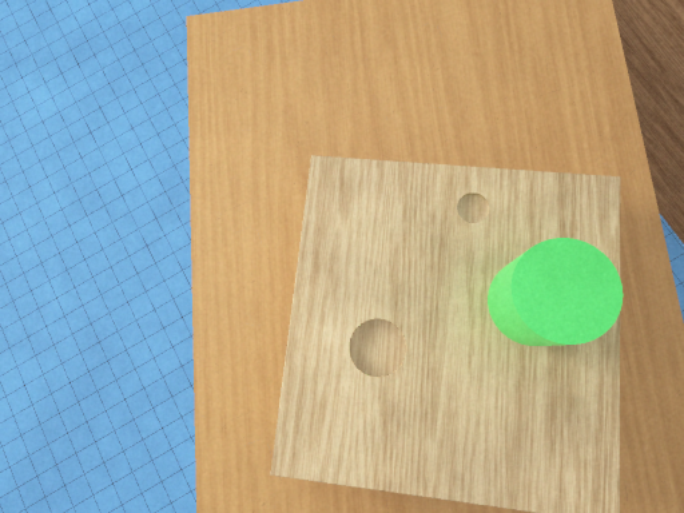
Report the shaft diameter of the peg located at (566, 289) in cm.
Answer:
5.5 cm
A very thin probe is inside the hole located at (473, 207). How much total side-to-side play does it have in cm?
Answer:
2.1 cm
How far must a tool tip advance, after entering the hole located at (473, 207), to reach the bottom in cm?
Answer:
0.5 cm
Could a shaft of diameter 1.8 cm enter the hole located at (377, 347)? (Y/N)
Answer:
Y
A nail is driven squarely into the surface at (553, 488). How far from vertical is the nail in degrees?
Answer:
0 deg
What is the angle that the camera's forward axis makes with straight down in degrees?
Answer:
12 deg
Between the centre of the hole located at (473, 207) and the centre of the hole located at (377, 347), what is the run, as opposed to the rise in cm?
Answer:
11.0 cm
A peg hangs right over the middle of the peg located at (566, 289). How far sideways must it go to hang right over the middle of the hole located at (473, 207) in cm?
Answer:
7.0 cm
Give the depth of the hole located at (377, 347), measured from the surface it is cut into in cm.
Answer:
0.8 cm
